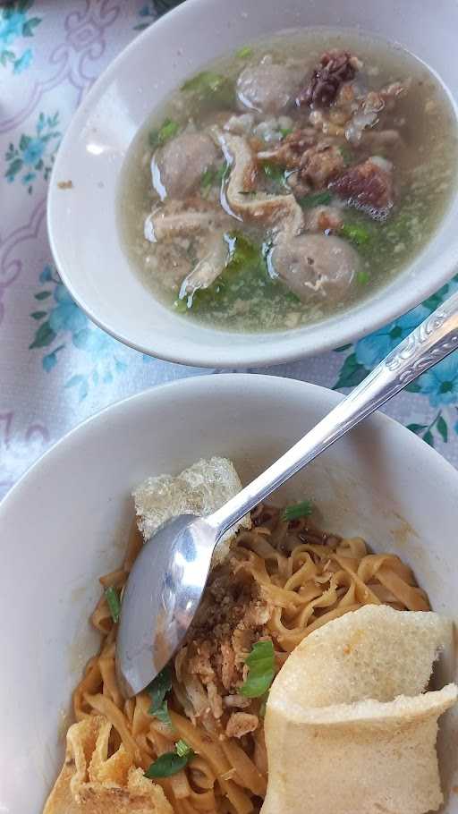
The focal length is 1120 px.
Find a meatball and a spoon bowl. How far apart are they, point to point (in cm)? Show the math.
Meatball: pixel (316, 267), depth ≈ 43.6 cm
Spoon bowl: pixel (163, 598), depth ≈ 37.4 cm
Gap in the image plane ≈ 13.1 cm
Depth gap = 43.6 - 37.4 = 6.2 cm
Distance = sqrt(gap in the image plane^2 + depth gap^2) = sqrt(13.1^2 + 6.2^2) = 14.5 cm
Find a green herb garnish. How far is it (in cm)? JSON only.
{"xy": [259, 670], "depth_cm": 36.4}
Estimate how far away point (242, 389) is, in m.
0.378
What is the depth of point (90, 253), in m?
0.452
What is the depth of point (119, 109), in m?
0.491
